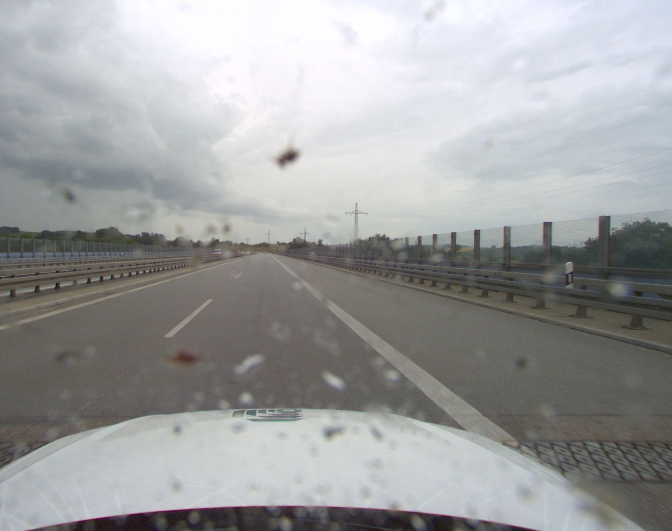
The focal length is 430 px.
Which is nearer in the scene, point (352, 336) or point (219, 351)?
point (219, 351)

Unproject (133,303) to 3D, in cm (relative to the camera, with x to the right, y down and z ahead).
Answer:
(-603, 111, 1177)

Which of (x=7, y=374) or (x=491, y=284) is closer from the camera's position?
(x=7, y=374)

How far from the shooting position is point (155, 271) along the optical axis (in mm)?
26033

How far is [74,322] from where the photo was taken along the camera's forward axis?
8.40m

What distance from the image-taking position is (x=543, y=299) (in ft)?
37.2

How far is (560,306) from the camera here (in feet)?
37.0

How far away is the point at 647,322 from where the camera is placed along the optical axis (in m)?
9.19

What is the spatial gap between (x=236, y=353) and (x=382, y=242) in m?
25.3

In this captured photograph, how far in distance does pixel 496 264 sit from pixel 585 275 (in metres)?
4.12

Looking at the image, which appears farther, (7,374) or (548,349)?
(548,349)

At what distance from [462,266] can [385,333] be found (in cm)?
836

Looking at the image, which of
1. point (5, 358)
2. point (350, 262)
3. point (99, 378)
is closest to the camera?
point (99, 378)

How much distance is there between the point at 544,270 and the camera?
13.4 metres

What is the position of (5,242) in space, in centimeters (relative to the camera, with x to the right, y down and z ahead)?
(-2784, -181, 3154)

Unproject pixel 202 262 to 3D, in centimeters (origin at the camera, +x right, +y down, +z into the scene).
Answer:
(-1511, -32, 4559)

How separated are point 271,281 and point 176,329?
1312 cm

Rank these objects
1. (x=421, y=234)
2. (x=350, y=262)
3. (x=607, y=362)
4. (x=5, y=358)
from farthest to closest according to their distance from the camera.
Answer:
(x=350, y=262) → (x=421, y=234) → (x=607, y=362) → (x=5, y=358)

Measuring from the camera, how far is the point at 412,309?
1125cm

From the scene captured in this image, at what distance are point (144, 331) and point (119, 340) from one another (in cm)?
79

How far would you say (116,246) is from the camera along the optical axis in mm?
57256

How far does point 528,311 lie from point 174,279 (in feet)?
57.9

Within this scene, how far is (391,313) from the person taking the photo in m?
10.5
